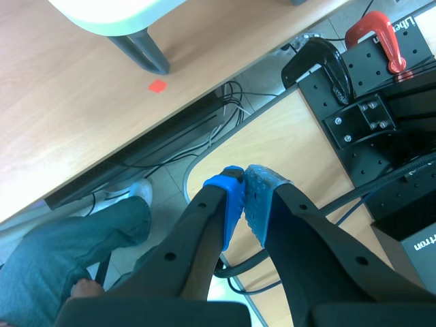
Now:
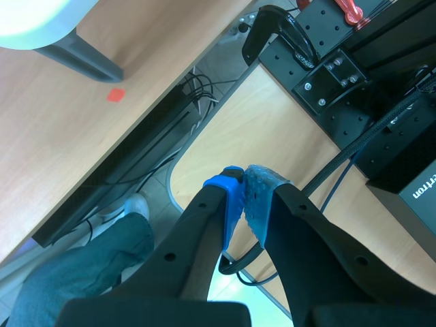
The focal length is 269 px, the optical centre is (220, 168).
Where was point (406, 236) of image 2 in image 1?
hidden
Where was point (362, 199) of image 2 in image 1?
[363, 238]
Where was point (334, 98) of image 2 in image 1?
[360, 137]
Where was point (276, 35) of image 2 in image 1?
[320, 66]
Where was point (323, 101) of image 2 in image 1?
[349, 137]
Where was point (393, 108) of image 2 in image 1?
[414, 161]
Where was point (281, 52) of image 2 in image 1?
[320, 83]
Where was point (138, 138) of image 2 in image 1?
[164, 129]
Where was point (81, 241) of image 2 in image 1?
[81, 211]
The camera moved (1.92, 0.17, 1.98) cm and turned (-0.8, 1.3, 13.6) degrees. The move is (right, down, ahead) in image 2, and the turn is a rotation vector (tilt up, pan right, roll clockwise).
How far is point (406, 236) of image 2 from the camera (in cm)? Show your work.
Same point in image 1: hidden, so can't triangulate
Depth by eye ≈ 43.1 cm
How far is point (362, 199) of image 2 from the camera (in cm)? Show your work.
Same point in image 1: (363, 238)
Lens distortion: small
With the camera's turn undone = (363, 238) rotated by (0.8, -1.3, -13.6) degrees = (367, 199)
Disparity in x = 367 − 362 = 5 px, too small to triangulate
Depth by eye ≈ 42.2 cm
